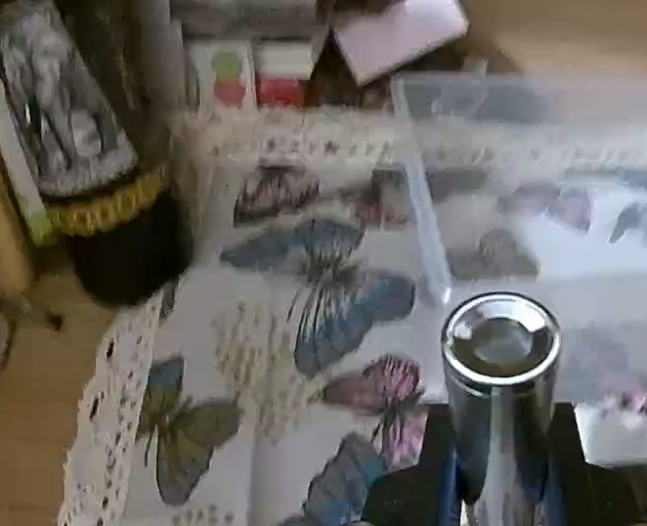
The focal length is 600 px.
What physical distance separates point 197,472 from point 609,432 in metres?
0.16

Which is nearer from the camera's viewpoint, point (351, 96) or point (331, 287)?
point (331, 287)

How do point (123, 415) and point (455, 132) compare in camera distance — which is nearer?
point (123, 415)

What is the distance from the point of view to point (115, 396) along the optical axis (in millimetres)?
252

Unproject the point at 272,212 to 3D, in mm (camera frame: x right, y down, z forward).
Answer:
(-28, -27, 324)

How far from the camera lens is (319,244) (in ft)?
0.99

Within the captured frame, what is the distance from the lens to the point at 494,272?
0.933ft

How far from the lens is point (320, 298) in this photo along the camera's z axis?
0.907ft

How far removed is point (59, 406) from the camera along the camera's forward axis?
0.839ft

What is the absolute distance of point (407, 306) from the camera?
0.887 feet

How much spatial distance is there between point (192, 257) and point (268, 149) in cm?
7.2

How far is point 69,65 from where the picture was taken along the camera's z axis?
8.57 inches

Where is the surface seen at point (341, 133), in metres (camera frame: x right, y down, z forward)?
(0.008, -0.071, 0.326)

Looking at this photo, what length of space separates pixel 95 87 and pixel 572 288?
199mm

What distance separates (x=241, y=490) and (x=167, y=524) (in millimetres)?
32

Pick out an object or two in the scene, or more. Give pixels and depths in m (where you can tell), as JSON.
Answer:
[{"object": "clear plastic bin", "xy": [601, 189]}, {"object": "shiny steel cylinder", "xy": [500, 398], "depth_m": 0.076}]

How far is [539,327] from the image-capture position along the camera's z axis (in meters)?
0.08

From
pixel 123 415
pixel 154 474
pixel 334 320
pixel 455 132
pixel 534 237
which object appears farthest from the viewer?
pixel 455 132
